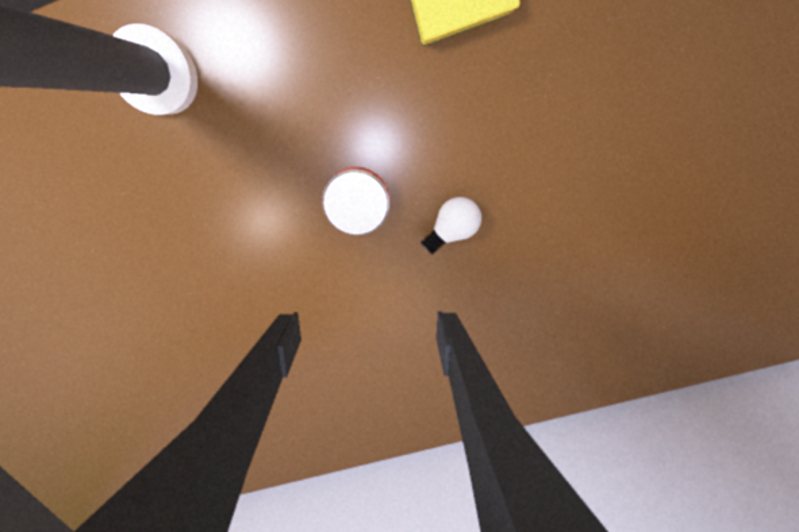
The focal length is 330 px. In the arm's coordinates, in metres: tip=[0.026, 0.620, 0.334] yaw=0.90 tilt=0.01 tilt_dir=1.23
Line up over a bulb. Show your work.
Bulb: at (453, 223)
Going straight down, the gripper lands at: (379, 196)
Offset right in the picture ≈ 0.092 m
Offset up in the picture ≈ -0.031 m
Picture right, in the arm's axes = (cos(yaw), sin(yaw)) = (cos(0.90), sin(0.90)) = (0.622, 0.783)
Picture up, in the arm's axes = (-sin(yaw), cos(yaw)) = (-0.783, 0.622)
Move = offset right × picture right + offset up × picture up = 0.092 × (0.622, 0.783) + (-0.031) × (-0.783, 0.622) = (0.081, 0.053) m
Goal = tip + move = (0.026, 0.620) + (0.081, 0.053) = (0.107, 0.673) m
Distance to move = √(0.081² + 0.053²) = 0.097 m
Already lined up (within 0.02 m)? 0.097 ≥ 0.02, so no
